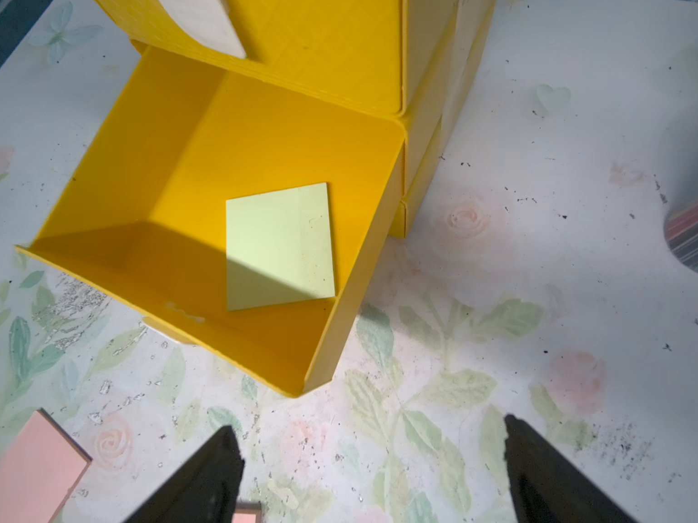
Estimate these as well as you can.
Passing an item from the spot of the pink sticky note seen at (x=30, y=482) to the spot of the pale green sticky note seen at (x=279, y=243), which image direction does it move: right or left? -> Right.
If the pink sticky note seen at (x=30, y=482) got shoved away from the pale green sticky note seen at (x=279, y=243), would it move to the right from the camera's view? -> No.
